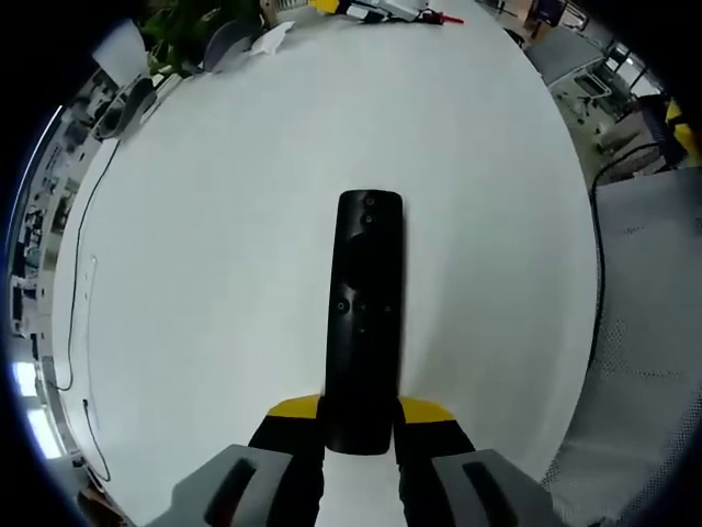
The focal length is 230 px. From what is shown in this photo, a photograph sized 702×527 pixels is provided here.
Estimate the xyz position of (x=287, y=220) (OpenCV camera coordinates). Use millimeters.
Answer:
(-49, -40, 142)

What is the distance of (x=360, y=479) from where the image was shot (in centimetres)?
11.3

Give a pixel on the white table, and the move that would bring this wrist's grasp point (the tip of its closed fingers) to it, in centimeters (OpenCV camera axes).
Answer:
(218,243), offset (-10.1, -7.8, 1.8)

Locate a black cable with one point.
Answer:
(75, 298)

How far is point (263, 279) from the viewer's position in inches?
5.37

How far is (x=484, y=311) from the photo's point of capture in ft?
0.417

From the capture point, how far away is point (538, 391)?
0.380 ft

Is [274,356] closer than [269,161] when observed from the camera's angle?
Yes

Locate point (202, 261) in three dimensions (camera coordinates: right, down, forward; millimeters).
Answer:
(-119, -15, 141)

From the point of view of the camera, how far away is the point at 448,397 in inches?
4.74

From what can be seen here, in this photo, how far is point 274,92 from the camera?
16.7 centimetres

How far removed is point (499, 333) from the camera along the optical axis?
124 millimetres

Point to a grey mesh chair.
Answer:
[647,329]

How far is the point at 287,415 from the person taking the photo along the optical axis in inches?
3.12

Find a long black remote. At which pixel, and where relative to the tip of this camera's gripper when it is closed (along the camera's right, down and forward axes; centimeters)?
(365, 307), offset (0.4, -3.8, -1.4)

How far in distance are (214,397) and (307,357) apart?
3.29 inches

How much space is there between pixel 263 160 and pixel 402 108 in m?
0.122

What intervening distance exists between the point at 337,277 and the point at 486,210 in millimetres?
110

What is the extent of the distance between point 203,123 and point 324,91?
0.475ft

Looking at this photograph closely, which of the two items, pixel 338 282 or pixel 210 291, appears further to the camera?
pixel 210 291
